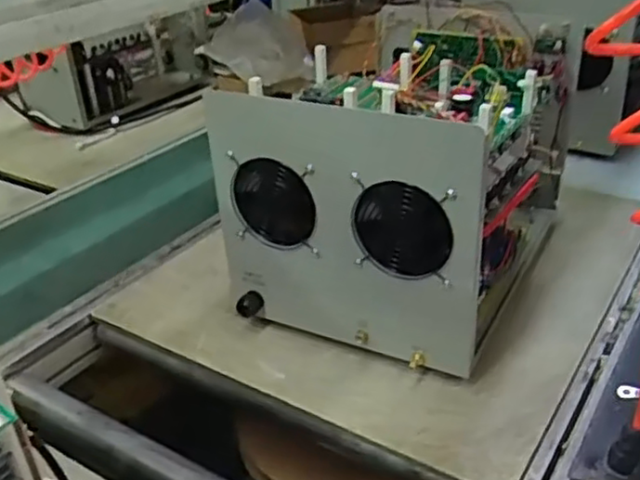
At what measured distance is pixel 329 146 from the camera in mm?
695

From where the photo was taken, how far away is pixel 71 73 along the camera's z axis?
145.2 centimetres

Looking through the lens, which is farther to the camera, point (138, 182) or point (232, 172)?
point (138, 182)

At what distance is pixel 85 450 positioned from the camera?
2.458 feet

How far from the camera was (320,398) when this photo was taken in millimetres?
758

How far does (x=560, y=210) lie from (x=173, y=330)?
621mm

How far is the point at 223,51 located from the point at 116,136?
1.014ft

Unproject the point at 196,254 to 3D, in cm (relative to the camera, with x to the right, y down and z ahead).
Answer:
(-19.1, 2.3, 106.3)

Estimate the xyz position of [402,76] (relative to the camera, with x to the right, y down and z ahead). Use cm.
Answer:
(10.9, -21.5, 90.0)

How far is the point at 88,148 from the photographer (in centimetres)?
143.8

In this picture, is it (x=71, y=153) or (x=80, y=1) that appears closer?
(x=80, y=1)

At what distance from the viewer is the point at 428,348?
0.769m

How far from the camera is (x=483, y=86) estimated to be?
869 millimetres

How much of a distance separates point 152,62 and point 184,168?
594 mm

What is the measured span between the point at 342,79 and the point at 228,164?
0.246m

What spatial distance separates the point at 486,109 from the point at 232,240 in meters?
0.337

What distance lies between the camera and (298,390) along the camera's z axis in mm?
772

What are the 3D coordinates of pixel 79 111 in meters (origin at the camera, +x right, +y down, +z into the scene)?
(-0.521, -0.277, 1.495)

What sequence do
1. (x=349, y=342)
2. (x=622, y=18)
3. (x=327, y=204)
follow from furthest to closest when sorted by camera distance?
(x=349, y=342) > (x=327, y=204) > (x=622, y=18)

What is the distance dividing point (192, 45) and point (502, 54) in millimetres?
1051

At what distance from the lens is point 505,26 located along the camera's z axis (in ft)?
3.351

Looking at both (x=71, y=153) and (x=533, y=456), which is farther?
(x=71, y=153)

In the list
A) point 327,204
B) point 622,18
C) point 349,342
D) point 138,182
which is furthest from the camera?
point 138,182
